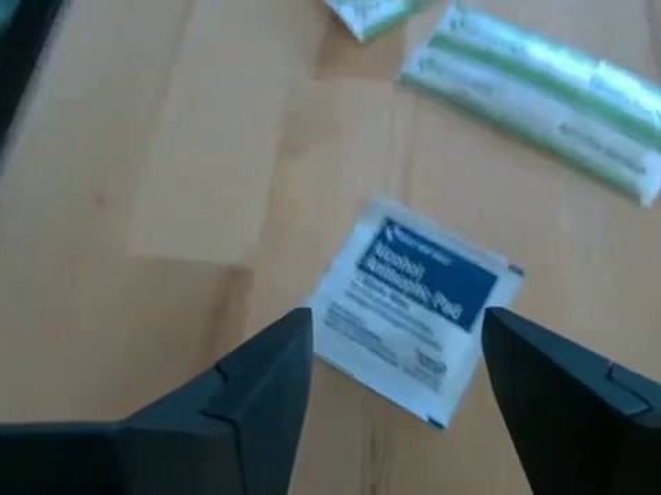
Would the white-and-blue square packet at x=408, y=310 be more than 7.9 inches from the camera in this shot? no
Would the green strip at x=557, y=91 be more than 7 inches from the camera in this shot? no
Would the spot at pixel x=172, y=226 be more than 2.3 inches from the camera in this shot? yes
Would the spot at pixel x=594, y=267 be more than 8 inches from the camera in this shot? no
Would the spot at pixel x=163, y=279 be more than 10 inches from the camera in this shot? no
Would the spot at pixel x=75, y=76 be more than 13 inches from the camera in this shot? no
